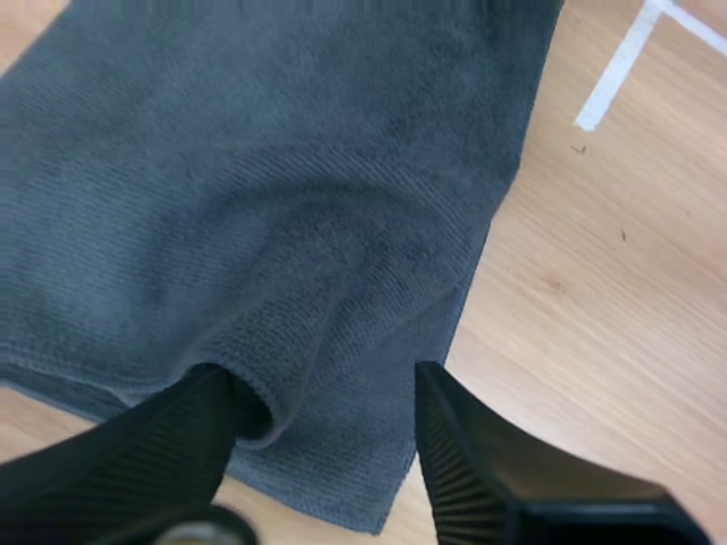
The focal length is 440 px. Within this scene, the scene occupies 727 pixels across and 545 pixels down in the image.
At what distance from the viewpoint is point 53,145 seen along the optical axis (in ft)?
0.507

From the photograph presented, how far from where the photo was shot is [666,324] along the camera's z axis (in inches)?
8.41

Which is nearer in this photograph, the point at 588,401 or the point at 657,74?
the point at 588,401

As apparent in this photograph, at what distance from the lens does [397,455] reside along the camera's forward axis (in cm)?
13.3

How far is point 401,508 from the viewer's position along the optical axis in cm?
16.9

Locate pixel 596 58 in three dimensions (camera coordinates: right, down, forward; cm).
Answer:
(12.8, -12.0, 24.8)

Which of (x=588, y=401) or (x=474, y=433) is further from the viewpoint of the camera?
(x=588, y=401)

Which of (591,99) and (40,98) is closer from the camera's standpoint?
(40,98)

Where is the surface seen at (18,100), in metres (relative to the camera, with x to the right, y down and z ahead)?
(-0.128, -0.062, 0.160)

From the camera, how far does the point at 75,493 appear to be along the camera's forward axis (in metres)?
0.053

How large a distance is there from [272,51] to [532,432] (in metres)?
0.184

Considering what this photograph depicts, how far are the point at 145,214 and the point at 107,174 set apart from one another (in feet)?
0.066

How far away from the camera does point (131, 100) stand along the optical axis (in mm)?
148

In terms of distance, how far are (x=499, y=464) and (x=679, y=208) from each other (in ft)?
0.786

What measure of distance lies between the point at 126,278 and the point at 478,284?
13.9 centimetres

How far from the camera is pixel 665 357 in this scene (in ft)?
0.685

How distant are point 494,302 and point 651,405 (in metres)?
0.088

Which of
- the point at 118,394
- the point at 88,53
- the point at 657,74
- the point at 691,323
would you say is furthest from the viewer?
the point at 657,74

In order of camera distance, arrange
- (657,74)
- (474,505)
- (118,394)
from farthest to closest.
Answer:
(657,74)
(118,394)
(474,505)

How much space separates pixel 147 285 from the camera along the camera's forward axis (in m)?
0.132

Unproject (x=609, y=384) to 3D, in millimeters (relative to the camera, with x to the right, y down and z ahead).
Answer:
(109, 52, 200)

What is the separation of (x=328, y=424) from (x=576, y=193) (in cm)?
17.1

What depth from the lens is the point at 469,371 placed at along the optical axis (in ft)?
0.618
